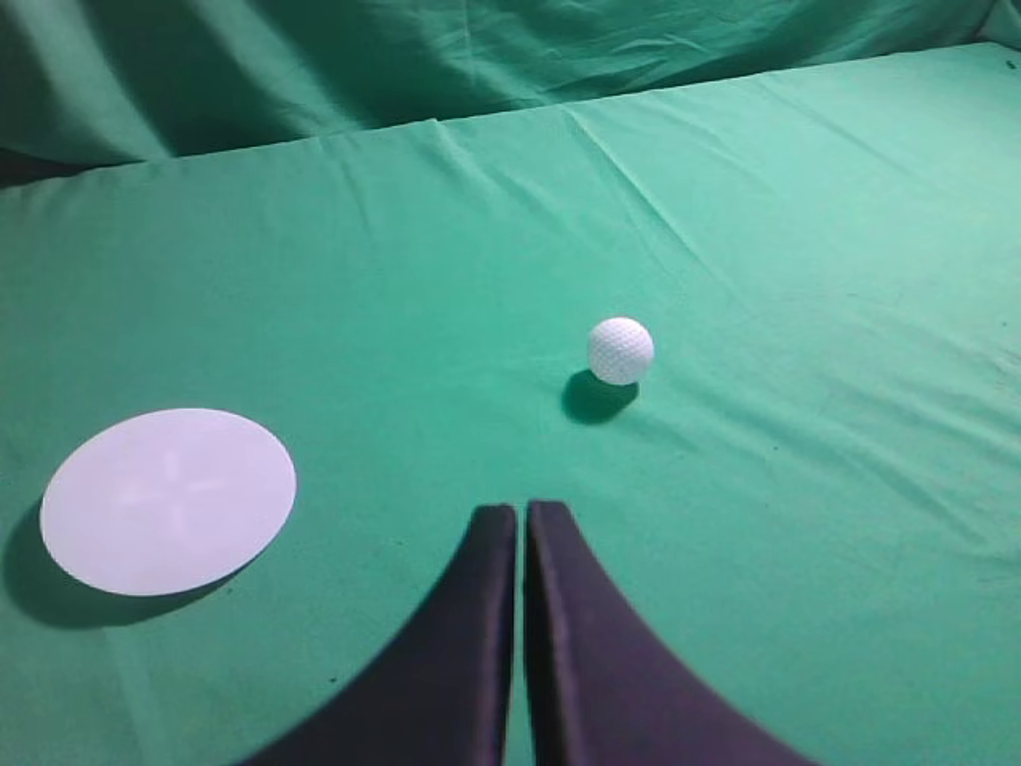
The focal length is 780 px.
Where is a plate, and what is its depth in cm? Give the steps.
Position in the image: (166, 497)
Opposite edges: (42, 502), (294, 502)
Apparent size = 294 - 42 = 252 px
Actual size: about 12.0 cm
Depth = focal length * actual size / apparent size = 780 * 12.0 / 252 = 37.1 cm
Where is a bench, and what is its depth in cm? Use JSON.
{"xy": [798, 240], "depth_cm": 59.6}
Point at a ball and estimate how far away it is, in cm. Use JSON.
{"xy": [622, 350], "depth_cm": 44.2}
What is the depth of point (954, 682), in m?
0.33
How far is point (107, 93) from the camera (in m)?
0.66
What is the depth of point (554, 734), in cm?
7.0
